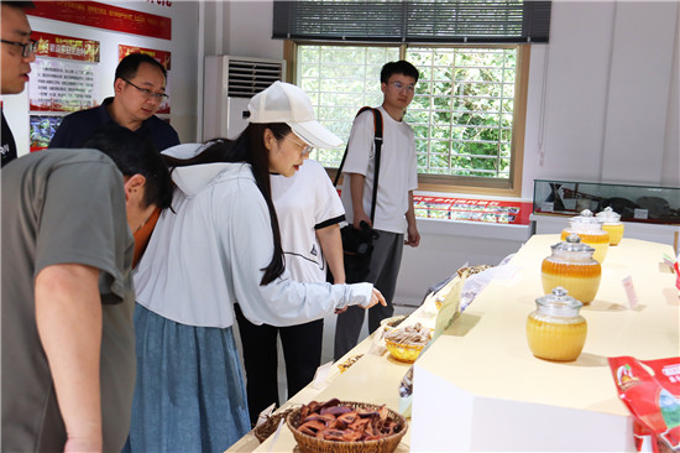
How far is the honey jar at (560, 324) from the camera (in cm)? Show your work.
Edges: (557, 287), (557, 362)
Real span ~ 13.8 cm
Span in the image = 362 - 287 = 75 px
Focal length ~ 730 px
Depth = focal length * real span / span in the image = 730 * 13.8 / 75 = 134.3 cm
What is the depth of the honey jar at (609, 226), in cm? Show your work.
Edges: (603, 209), (620, 242)
Real span ~ 13.1 cm
Span in the image = sqrt((620 - 603)**2 + (242 - 209)**2) = 37 px
Depth = focal length * real span / span in the image = 730 * 13.1 / 37 = 258.5 cm
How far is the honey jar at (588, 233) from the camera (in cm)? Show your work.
Edges: (568, 220), (609, 245)
Real span ~ 14.5 cm
Span in the image = sqrt((609 - 568)**2 + (245 - 220)**2) = 48 px
Depth = focal length * real span / span in the image = 730 * 14.5 / 48 = 220.5 cm
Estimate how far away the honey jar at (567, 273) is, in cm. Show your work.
Edges: (574, 233), (575, 298)
Real span ~ 15.3 cm
Span in the image = sqrt((575 - 574)**2 + (298 - 233)**2) = 65 px
Depth = focal length * real span / span in the image = 730 * 15.3 / 65 = 171.8 cm
